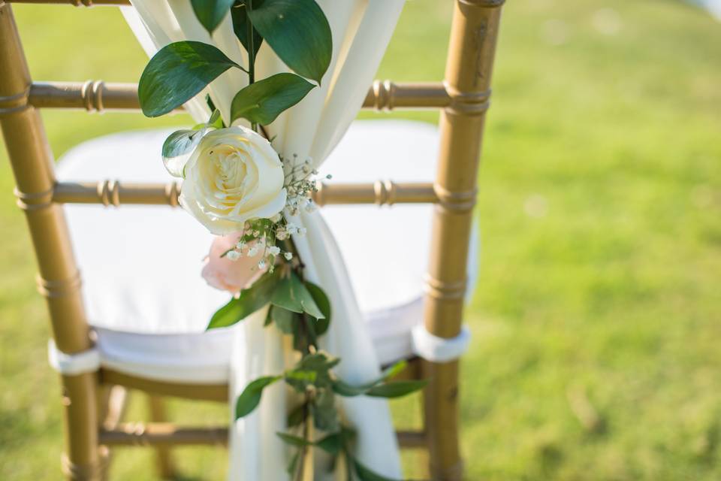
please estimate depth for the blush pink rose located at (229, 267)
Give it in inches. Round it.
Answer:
~33 in
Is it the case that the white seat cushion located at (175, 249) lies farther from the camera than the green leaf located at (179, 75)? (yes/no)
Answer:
Yes
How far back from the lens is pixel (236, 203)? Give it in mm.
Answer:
~736 mm
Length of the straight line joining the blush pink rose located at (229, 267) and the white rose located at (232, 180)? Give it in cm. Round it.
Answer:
~12 cm
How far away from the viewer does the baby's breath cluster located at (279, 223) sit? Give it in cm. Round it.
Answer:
~81 cm
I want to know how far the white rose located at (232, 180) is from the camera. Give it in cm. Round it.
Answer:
~74 cm
